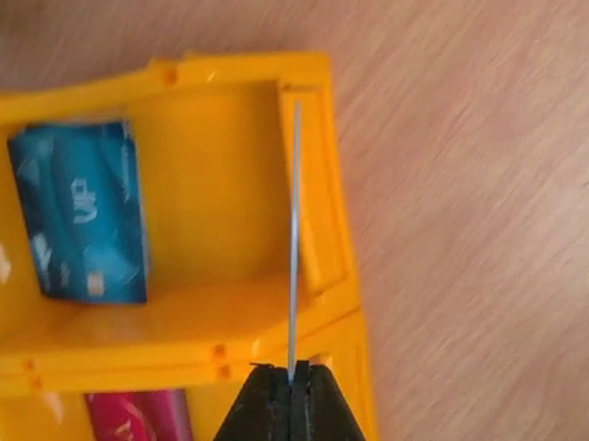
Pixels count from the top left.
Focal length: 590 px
The nearer to the camera, of the spot at pixel 439,82 and the red credit card at 142,434, is the spot at pixel 439,82.
The spot at pixel 93,166 is at a depth of 28.3 cm.
The range from the camera to the spot at pixel 571,93 is 27.0 cm.
The spot at pixel 219,195 appears at a camera distance of 30.4 cm.
As far as I can tell, the blue credit card at 78,210 is 28.9 cm from the camera.
